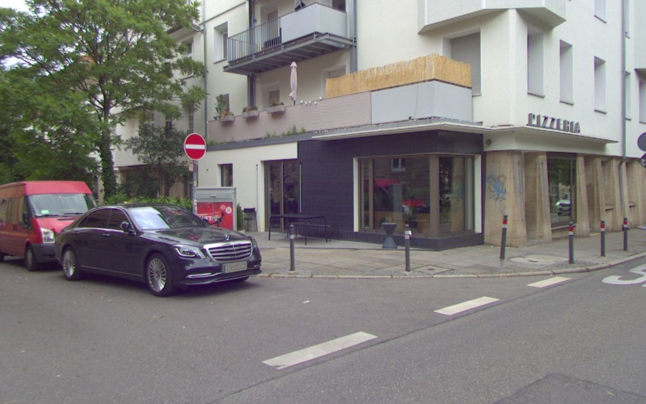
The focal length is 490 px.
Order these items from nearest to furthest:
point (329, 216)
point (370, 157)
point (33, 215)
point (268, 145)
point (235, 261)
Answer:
point (235, 261) → point (33, 215) → point (370, 157) → point (329, 216) → point (268, 145)

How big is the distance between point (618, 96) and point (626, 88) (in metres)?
1.04

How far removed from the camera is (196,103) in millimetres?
22804

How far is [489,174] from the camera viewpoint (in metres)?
15.2

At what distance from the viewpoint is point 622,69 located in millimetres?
20593

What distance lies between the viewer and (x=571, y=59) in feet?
55.6

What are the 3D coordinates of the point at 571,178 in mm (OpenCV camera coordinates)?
(8175, -777, 17544)

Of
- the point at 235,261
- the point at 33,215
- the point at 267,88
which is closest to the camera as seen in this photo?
the point at 235,261

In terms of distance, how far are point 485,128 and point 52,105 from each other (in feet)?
47.2

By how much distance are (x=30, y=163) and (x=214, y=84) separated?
354 inches

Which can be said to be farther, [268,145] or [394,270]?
[268,145]

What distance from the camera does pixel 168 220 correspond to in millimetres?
10234

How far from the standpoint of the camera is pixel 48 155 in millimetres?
18617

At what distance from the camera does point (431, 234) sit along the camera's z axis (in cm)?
1304

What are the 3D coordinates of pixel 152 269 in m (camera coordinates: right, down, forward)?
(-2.81, 1.06, 7.88)

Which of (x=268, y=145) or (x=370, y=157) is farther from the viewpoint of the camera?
(x=268, y=145)

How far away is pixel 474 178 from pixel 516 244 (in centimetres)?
201

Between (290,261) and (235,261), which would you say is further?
(290,261)

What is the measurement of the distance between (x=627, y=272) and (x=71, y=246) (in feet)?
36.4

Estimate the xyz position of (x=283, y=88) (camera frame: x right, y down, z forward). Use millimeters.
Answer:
(-1627, -4418, 19862)

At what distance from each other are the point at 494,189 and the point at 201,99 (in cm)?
1536

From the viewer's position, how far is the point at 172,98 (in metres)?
26.1

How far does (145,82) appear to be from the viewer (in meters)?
23.3
